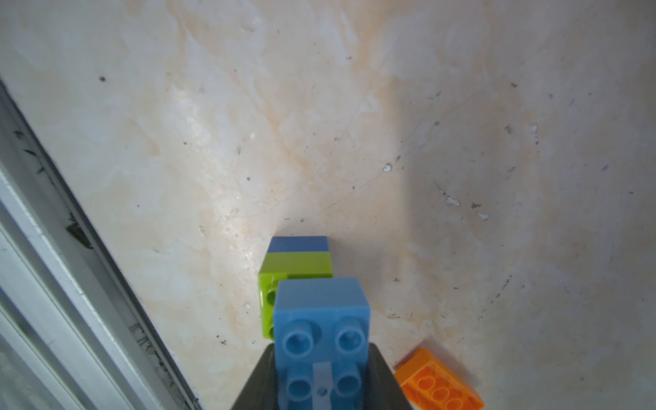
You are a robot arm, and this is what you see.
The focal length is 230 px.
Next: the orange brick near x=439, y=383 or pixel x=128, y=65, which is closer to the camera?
Pixel x=128, y=65

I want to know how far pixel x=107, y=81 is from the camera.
10.2 centimeters

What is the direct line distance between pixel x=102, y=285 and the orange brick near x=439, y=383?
22.5 centimeters

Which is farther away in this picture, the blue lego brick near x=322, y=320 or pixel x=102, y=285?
Pixel x=102, y=285

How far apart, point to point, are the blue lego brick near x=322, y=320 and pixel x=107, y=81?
13.2 centimeters

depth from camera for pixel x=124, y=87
10.3 centimeters

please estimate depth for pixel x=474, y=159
12.4 centimeters

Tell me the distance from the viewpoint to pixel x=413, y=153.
12.1 centimeters

